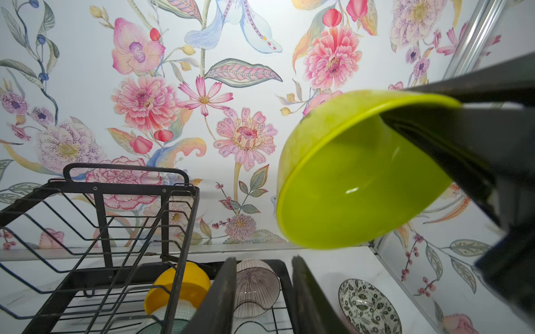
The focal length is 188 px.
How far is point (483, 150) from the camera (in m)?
0.060
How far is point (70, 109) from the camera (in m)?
0.365
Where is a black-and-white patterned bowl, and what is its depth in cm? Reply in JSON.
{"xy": [368, 306], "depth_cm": 41.9}
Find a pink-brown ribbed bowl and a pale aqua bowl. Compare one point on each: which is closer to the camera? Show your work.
Pink-brown ribbed bowl: pixel (256, 286), depth ≈ 40.0 cm
Pale aqua bowl: pixel (185, 313), depth ≈ 26.8 cm
Comparison: 26.8 < 40.0
Closer to the camera: pale aqua bowl
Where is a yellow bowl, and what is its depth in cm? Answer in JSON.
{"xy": [195, 281], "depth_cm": 31.5}
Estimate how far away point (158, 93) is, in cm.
38.4
